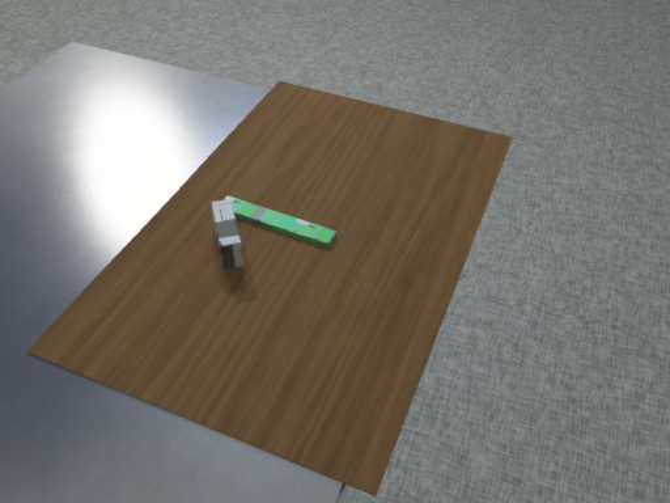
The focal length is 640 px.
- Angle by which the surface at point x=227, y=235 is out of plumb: 89°
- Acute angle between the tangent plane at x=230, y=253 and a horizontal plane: 90°
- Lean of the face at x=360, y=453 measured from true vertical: 90°
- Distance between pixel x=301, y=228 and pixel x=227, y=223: 7.2 cm
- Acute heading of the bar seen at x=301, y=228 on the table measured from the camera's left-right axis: 24°
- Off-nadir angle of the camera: 45°
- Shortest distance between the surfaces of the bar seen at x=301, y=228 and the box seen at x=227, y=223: 0.8 cm
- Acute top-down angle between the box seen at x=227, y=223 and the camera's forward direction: 16°
